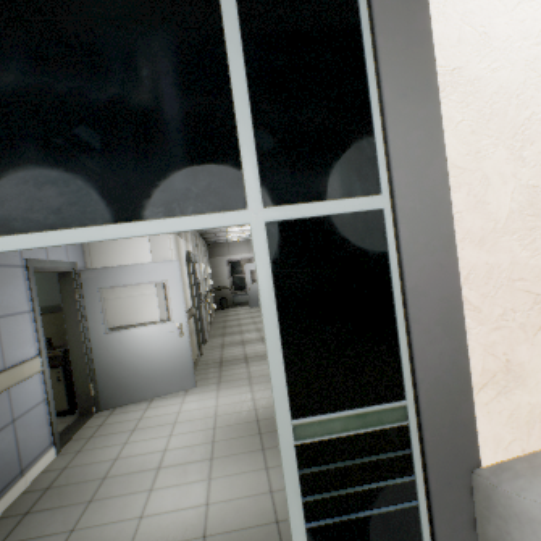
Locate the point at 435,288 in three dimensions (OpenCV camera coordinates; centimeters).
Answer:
(85, 9, 258)

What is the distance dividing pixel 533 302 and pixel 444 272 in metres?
0.55

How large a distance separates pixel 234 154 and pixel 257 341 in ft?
34.0

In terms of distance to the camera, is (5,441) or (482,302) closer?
(482,302)

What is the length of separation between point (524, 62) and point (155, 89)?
1.90 m

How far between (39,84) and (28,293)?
379 centimetres

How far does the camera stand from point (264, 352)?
1087 cm

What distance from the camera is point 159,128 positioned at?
8.50ft

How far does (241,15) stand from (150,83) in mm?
561

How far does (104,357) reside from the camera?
7.60 meters

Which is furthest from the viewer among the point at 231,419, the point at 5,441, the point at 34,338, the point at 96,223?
the point at 231,419

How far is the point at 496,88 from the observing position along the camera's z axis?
2645 mm

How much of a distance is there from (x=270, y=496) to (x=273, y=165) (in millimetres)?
2638

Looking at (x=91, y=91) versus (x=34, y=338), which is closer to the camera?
(x=91, y=91)

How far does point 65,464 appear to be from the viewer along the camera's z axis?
5.52 meters

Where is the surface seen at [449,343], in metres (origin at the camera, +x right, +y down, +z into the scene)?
(0.93, 0.38, 2.59)

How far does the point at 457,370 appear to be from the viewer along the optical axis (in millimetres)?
2591

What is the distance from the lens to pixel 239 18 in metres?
2.62

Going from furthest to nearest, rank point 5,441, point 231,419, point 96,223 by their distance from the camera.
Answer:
point 231,419
point 5,441
point 96,223

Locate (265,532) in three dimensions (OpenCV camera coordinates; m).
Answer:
(-0.02, 1.77, 3.43)

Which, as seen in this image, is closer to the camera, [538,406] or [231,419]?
[538,406]

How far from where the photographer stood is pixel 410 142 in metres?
2.58

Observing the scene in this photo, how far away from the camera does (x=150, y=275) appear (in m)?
8.00
